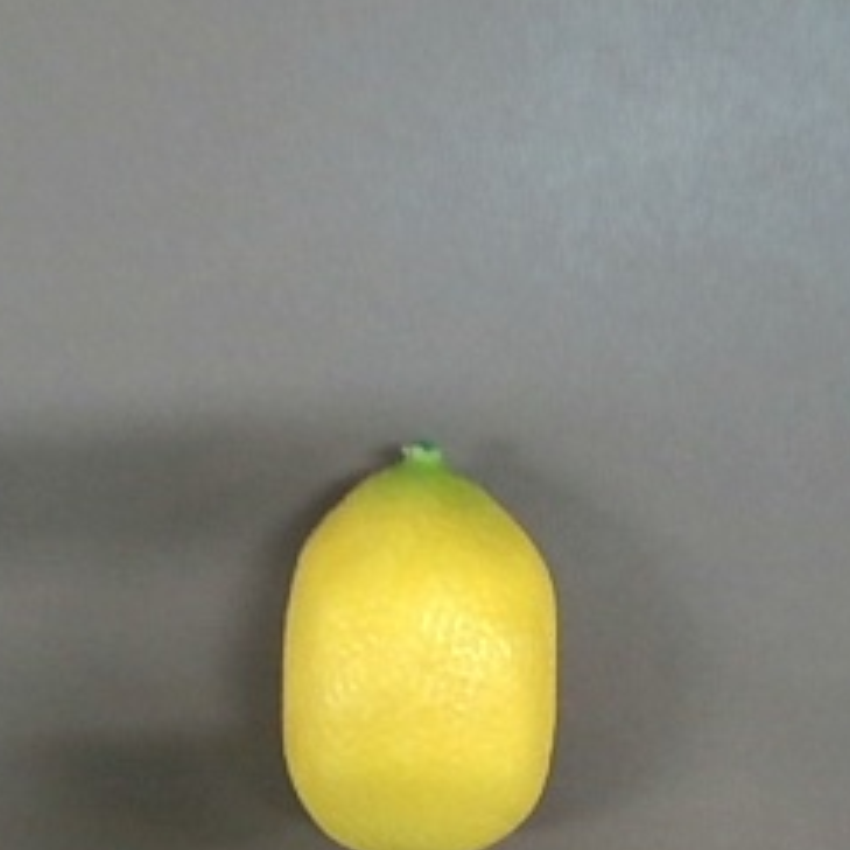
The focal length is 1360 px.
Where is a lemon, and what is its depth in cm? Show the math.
Pixel: (421, 610)
Opposite edges: (285, 659), (554, 659)
Size in pixels = 554 - 285 = 269 px
Actual size ≈ 5.5 cm
Distance = focal length · actual size / size in pixels = 1360 · 5.5 / 269 = 27.8 cm
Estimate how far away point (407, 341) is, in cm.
31.4
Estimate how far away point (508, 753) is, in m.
0.270
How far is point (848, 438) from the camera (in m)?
0.313
